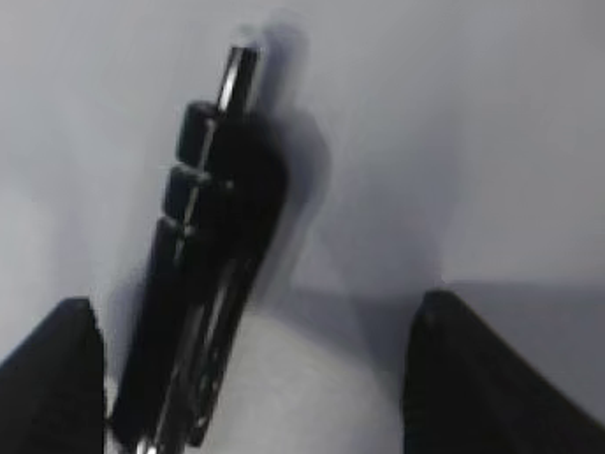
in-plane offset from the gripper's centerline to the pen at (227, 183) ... left: 0.003 metres, then up: 0.021 metres
